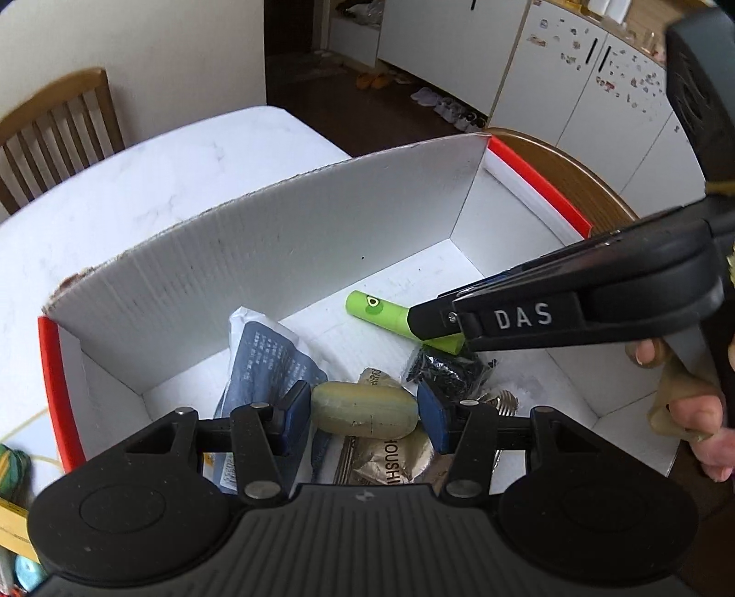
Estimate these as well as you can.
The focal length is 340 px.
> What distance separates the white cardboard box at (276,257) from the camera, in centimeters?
Somewhere near 19 cm.
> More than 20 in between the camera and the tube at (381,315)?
no
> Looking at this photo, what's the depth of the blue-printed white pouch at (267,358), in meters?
Roughly 0.16 m from the viewpoint.
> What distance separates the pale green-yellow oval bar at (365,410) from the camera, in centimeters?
Approximately 15 cm.
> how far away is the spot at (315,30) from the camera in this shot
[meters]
Approximately 2.17 m.
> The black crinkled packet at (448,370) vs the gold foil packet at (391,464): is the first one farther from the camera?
yes
